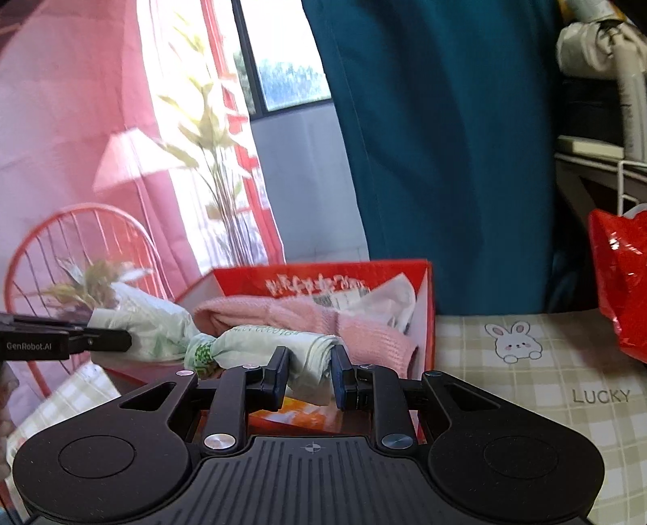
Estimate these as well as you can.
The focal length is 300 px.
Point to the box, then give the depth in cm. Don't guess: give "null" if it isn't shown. (323, 274), 36.5 centimeters
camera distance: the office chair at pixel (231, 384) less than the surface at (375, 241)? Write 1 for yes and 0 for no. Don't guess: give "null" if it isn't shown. null
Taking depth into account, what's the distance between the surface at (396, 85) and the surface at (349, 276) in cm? 24.5 centimeters.
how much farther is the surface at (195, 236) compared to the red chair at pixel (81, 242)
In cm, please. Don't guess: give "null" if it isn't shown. 29.1 centimeters.
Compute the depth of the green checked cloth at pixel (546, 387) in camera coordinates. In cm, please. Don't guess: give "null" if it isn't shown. 25.0 centimeters.
